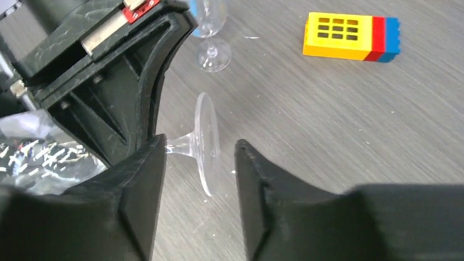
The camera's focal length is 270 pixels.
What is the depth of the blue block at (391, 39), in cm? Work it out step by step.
True span ≈ 7.0 cm
Edge pixels: (387, 62), (396, 18)
Span in the image = √((396 - 387)² + (62 - 18)²) = 45 px
Depth = focal length · true span / span in the image = 270 · 7.0 / 45 = 42.0 cm
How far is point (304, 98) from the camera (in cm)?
43.1
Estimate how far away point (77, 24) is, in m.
0.132
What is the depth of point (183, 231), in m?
0.397
